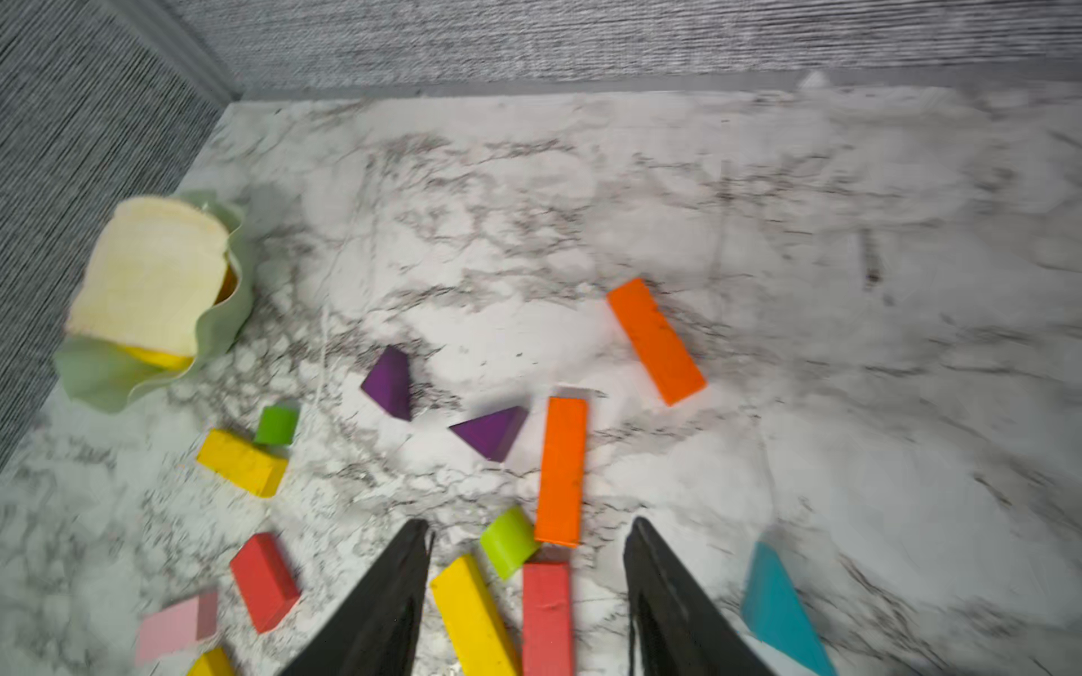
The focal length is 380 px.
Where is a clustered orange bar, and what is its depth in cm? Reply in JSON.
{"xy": [562, 472], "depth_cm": 26.0}
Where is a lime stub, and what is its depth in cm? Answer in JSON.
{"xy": [508, 550], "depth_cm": 24.9}
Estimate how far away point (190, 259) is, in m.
0.343
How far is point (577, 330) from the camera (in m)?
0.306
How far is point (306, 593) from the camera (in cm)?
29.3
